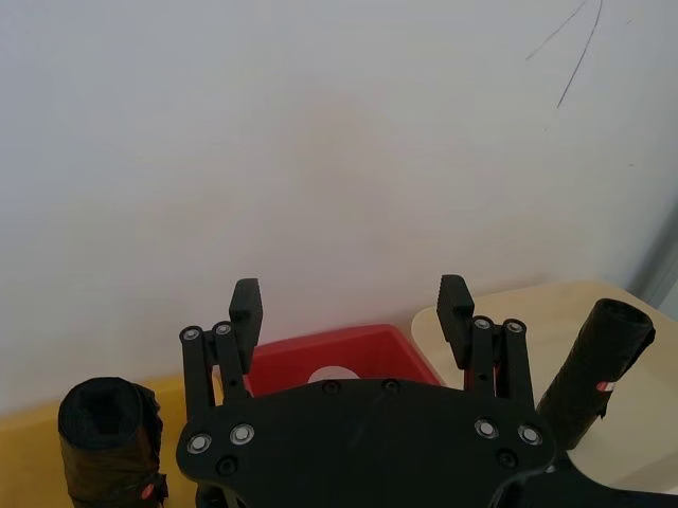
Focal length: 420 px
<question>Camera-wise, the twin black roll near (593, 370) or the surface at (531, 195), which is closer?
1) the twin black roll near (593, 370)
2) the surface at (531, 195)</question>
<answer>1)</answer>
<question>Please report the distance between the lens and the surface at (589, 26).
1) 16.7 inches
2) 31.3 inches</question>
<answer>1)</answer>
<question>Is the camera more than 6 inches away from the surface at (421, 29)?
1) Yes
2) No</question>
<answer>1)</answer>
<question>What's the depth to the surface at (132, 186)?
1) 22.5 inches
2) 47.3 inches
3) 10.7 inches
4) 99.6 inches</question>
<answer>3)</answer>
